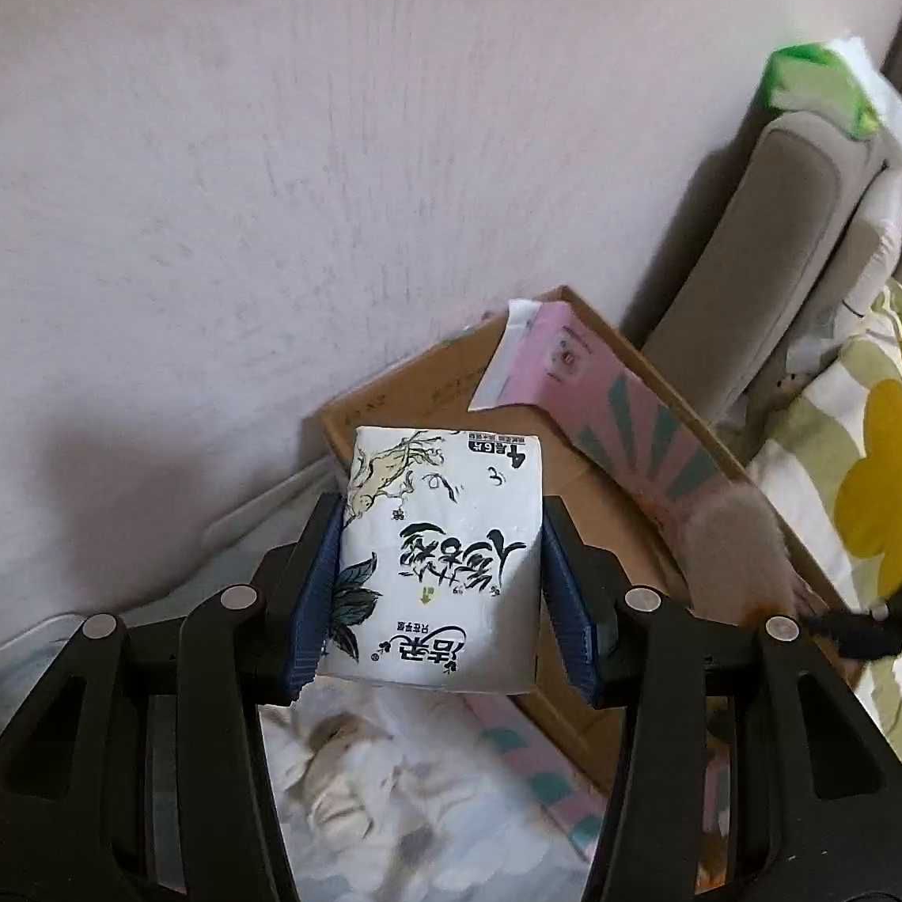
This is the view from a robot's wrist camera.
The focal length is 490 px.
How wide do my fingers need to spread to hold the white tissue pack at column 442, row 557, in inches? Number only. 1.8
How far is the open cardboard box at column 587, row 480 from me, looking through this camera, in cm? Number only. 33.3
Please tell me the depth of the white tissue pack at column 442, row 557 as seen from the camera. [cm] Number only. 10.1
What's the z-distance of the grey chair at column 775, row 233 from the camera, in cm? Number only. 32.5
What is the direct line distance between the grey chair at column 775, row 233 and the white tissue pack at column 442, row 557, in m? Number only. 0.401
